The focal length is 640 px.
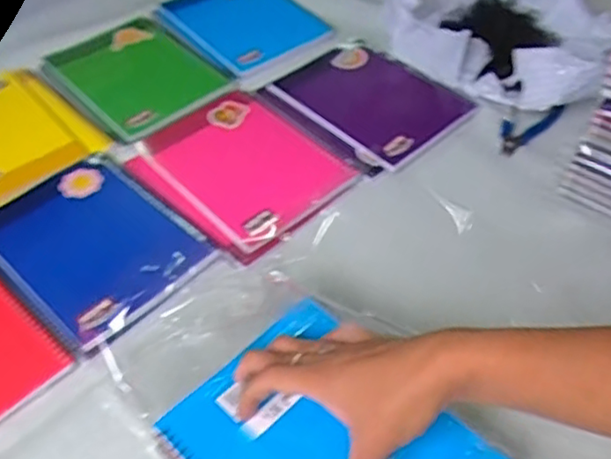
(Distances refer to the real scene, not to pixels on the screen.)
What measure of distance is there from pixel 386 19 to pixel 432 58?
7.9 cm

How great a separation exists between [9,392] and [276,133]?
0.369m

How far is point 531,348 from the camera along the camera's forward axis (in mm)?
342

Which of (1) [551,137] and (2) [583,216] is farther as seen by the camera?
(1) [551,137]

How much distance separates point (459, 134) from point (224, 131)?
0.255 m

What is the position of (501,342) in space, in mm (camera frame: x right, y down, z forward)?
(107, 62, 350)

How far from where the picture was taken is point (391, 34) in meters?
0.782

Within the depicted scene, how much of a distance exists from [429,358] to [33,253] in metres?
0.396

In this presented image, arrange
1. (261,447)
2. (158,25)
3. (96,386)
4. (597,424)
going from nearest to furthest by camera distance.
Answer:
(597,424) → (261,447) → (96,386) → (158,25)

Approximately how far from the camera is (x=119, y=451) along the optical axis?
0.473 metres

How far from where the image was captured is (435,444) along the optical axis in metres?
0.413

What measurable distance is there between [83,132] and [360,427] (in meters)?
0.480

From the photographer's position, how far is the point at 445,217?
59.3cm

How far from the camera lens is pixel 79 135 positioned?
698 mm

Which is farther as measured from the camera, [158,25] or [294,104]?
[158,25]

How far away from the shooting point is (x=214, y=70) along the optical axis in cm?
76.5

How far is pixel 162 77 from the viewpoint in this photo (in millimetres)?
773

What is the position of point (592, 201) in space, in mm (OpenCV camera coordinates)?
(273, -27, 607)

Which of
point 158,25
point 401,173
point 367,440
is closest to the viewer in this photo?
point 367,440

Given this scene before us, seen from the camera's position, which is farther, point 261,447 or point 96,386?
point 96,386

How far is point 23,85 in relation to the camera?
758 mm

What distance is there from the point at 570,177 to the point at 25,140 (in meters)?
0.564

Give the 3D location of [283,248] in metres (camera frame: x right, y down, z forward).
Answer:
(-0.021, 0.018, 0.593)
